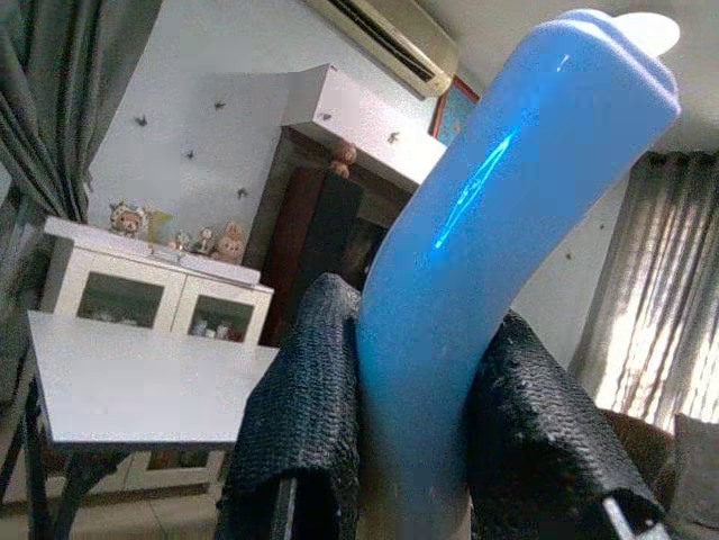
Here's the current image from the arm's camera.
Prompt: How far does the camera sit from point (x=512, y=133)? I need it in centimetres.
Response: 6.5cm.

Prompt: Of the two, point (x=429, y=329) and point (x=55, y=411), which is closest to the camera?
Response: Point (x=429, y=329).

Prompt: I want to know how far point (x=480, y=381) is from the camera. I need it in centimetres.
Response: 6.9cm.

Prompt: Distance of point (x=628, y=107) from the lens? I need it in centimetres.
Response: 6.4cm.

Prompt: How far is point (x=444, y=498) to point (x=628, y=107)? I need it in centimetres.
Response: 6.4cm.

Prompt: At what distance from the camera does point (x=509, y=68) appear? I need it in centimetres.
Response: 7.4cm.

